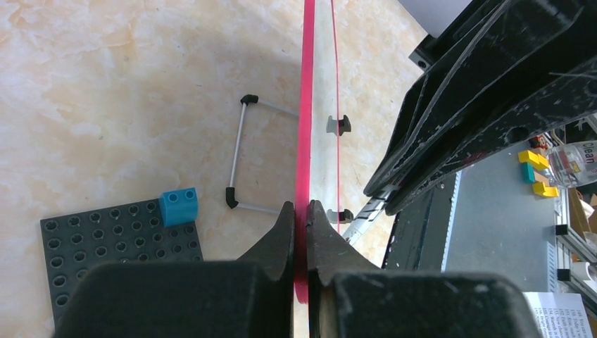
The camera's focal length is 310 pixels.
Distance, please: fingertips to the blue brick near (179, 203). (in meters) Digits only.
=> 0.190
